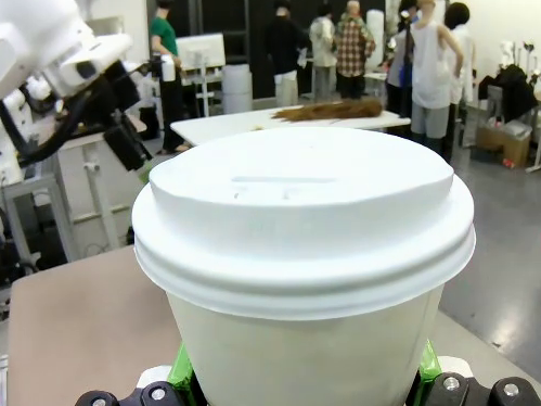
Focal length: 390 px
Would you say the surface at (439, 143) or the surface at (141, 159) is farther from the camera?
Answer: The surface at (439, 143).
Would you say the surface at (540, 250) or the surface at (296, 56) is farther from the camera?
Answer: The surface at (296, 56).
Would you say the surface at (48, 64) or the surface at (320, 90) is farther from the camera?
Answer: The surface at (320, 90).
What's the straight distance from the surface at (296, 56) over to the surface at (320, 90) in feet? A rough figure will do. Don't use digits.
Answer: Four feet.
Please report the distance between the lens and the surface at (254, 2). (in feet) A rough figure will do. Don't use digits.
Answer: Twenty-one feet.
